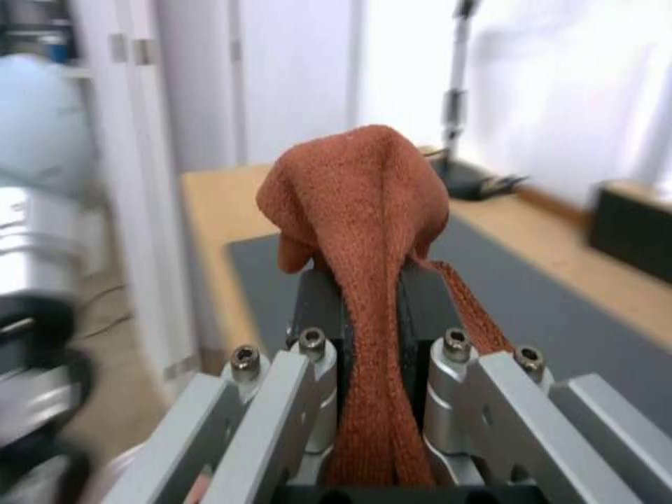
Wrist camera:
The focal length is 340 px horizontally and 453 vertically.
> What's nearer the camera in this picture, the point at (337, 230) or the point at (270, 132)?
The point at (337, 230)
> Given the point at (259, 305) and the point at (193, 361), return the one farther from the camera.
The point at (193, 361)
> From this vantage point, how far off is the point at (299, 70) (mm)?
~1131 millimetres
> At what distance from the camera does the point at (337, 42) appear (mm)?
~1154 millimetres
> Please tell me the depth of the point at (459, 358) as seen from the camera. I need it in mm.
~87 millimetres
